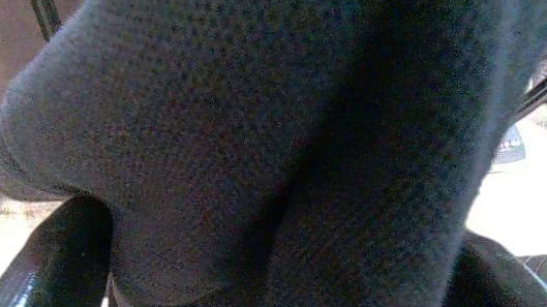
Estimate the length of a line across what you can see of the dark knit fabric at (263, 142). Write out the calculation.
Physical size ≈ 6.6 cm
Edge pixels: (39, 53), (463, 222)
Size in pixels = sqrt((463 - 39)^2 + (222 - 53)^2) = 456 px
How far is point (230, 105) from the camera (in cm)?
5.3
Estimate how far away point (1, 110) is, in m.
0.076
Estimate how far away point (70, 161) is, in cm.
6.7
